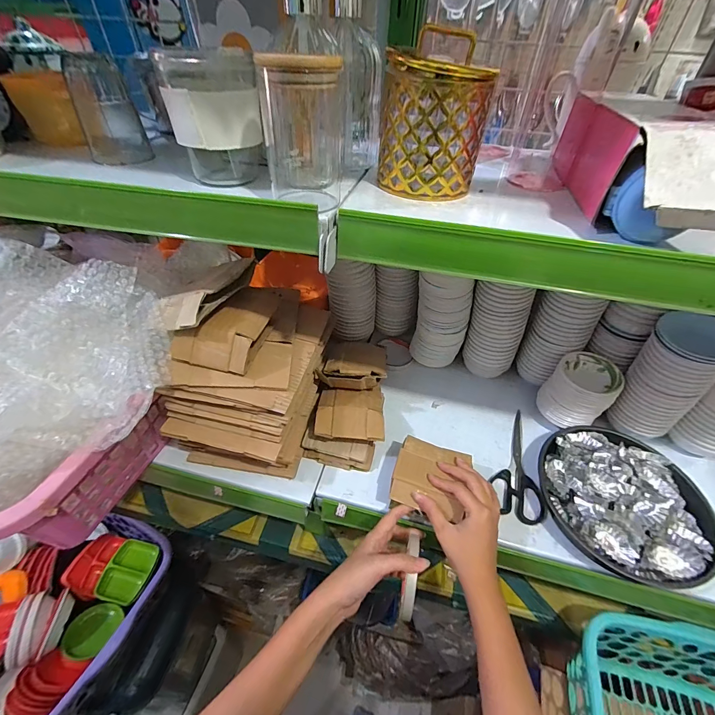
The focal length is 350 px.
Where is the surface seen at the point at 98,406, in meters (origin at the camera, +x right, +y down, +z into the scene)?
(-0.277, 0.052, 0.377)

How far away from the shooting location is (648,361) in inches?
20.00

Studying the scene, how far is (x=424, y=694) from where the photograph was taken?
90.3 cm

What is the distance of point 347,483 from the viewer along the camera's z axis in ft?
1.68

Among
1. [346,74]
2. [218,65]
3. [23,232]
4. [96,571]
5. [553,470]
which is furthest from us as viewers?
[23,232]

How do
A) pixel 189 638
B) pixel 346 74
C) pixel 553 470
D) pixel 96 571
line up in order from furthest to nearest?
pixel 189 638 → pixel 96 571 → pixel 553 470 → pixel 346 74

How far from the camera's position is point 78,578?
0.64 m

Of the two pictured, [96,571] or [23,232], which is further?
[23,232]

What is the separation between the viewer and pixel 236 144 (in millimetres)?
333

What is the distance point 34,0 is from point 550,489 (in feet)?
3.61

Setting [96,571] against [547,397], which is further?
[96,571]

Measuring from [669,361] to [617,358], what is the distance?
7.4 cm

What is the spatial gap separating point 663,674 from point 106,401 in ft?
2.82

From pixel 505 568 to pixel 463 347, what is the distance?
367 mm

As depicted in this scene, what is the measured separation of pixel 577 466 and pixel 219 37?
672 mm

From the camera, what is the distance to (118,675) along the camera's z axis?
0.64 meters

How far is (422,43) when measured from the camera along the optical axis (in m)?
0.48

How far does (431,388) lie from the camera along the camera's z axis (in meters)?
0.65

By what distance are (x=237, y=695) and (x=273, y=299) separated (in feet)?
1.42

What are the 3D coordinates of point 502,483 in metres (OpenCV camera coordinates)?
(0.213, 0.184, 0.517)

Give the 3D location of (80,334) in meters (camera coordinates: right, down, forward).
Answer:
(-0.301, -0.025, 0.384)

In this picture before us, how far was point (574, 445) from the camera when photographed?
53.4 cm

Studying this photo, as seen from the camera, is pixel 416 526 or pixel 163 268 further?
pixel 163 268
